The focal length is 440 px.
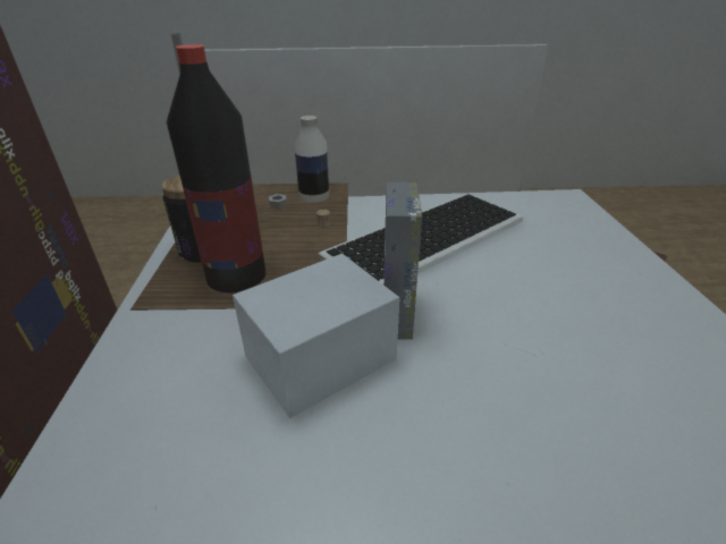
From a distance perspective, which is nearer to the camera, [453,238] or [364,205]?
[453,238]

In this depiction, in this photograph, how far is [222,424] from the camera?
449mm

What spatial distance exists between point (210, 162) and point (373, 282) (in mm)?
242

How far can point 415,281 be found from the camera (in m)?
0.499

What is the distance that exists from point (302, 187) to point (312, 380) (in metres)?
0.507

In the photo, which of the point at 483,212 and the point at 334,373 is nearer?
the point at 334,373

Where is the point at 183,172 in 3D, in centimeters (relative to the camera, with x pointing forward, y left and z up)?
(54.0, 22.0, 12.2)

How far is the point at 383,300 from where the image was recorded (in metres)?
0.465

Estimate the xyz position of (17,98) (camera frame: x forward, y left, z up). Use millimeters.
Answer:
(737, 577, 291)

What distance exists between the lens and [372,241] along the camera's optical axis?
717 mm

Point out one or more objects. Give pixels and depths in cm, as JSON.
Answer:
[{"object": "bottle", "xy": [311, 162], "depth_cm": 83.1}, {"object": "box", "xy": [403, 249], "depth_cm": 47.7}]

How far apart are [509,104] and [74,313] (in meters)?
1.107

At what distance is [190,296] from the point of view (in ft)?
2.049

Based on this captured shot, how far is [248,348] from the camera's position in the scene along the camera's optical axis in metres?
0.497

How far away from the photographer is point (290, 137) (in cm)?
114.3

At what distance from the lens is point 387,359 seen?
1.678 ft

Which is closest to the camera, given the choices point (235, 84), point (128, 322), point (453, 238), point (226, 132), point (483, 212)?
point (226, 132)

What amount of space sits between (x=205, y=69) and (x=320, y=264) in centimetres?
25.6
